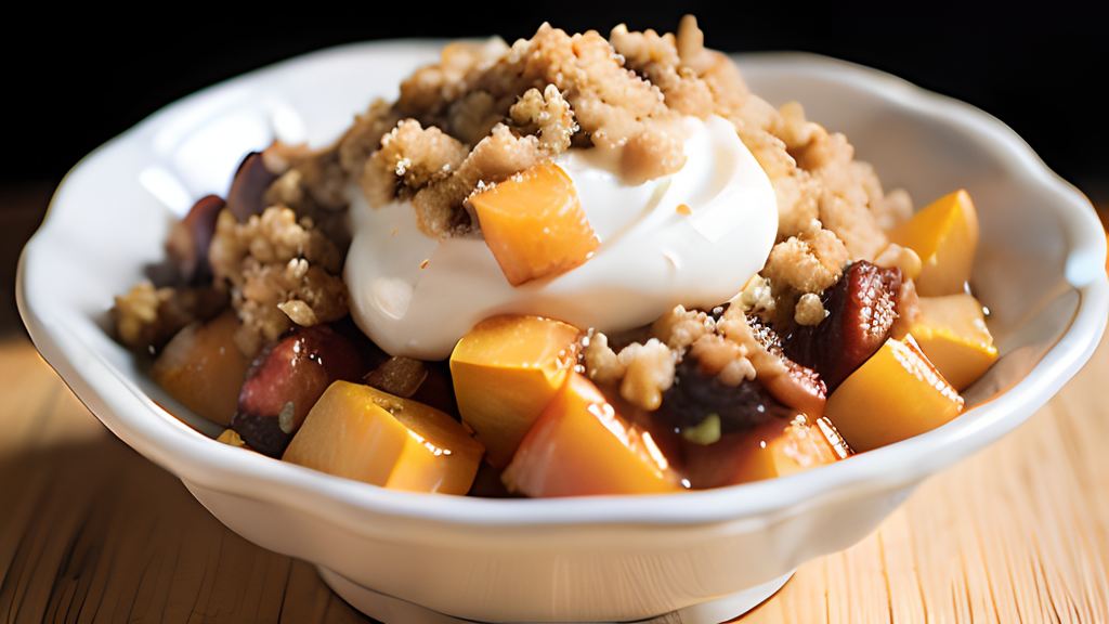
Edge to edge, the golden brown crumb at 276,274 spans 2.1cm.
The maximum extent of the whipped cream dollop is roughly 6.3cm.
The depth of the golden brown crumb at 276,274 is 17.9cm.
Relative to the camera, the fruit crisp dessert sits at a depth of 16.3cm.
